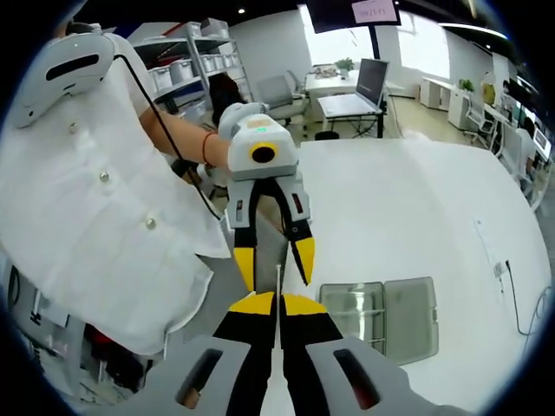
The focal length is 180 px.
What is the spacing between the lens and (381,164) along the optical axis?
1.821 feet

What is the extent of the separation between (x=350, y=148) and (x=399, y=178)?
0.792 ft

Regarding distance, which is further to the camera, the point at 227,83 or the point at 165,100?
the point at 165,100

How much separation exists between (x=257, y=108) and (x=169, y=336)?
32.7cm

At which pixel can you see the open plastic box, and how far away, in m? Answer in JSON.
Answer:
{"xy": [408, 316], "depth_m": 0.227}

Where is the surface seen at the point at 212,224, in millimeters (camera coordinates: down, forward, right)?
(23, 303, -114)

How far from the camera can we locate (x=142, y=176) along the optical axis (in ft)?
0.596

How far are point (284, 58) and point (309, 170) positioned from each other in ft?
11.699

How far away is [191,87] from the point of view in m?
1.540

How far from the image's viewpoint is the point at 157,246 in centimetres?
18.7

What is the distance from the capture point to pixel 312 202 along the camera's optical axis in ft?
1.665

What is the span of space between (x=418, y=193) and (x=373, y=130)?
2.225 metres

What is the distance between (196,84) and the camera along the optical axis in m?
1.540

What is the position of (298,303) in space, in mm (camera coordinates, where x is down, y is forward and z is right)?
(52, 93, 11)

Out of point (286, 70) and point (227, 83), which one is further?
point (286, 70)

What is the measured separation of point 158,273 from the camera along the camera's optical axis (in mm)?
181

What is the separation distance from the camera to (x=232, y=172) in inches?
7.67

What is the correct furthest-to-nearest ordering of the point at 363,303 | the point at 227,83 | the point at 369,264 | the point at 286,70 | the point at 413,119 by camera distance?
the point at 286,70, the point at 413,119, the point at 227,83, the point at 369,264, the point at 363,303
